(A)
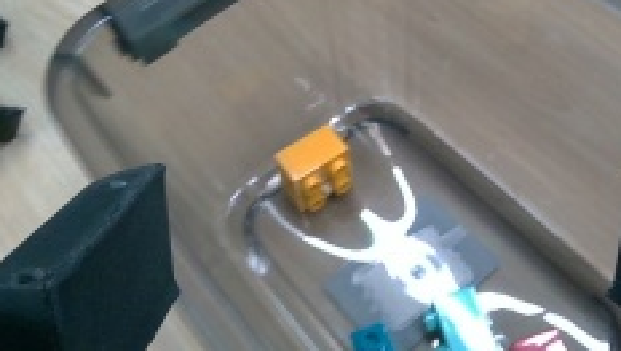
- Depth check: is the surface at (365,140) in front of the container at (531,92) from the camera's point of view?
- No.
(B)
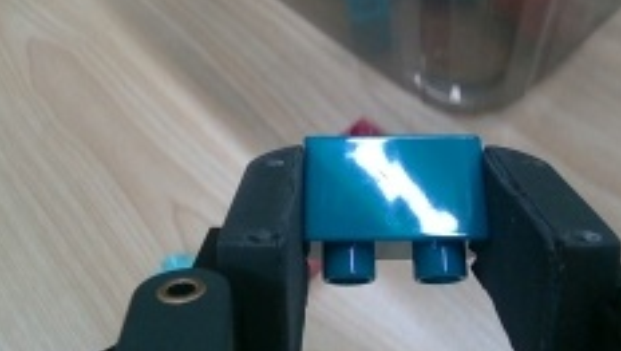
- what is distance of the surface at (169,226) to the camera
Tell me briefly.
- 8.6 inches, roughly.
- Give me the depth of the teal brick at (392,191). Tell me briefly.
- Estimated at 3.9 inches.
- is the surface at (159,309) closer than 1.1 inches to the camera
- No.
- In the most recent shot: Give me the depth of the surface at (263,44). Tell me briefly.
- Close to 10.0 inches.
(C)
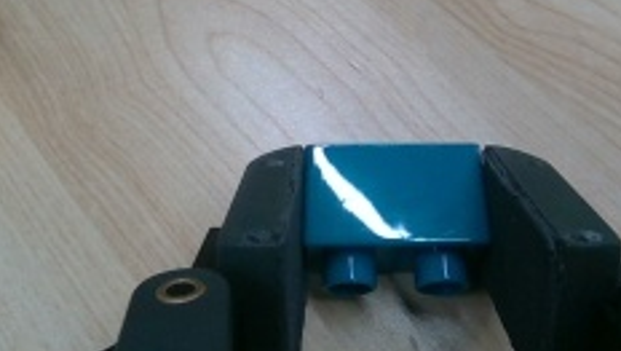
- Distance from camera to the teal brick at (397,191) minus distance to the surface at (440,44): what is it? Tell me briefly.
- Around -1.7 inches, I think.
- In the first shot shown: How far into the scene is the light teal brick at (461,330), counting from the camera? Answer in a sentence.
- I'd say 9.6 inches.
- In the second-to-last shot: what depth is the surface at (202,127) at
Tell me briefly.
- 9.4 inches or so.
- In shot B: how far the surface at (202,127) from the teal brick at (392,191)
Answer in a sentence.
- I get 6.0 inches.
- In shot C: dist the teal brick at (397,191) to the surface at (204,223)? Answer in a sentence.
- I'd say 1.8 inches.
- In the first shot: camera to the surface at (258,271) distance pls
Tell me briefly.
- Roughly 11.5 inches.
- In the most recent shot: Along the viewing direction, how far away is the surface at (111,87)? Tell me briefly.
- Somewhere near 5.3 inches.
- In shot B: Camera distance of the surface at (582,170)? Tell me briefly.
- 7.8 inches, roughly.
